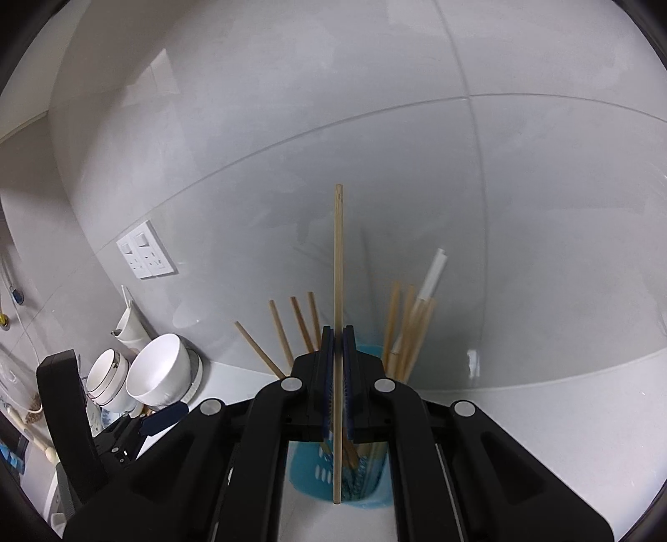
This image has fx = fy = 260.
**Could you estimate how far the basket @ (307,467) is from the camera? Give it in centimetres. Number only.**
17.9

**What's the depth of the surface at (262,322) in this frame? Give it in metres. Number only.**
0.323

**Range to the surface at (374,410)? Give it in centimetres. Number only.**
7.1

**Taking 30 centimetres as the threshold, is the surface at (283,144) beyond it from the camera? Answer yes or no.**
No

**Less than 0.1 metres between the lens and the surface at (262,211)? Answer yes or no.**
No

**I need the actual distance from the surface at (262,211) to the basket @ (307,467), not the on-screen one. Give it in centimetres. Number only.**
23.4

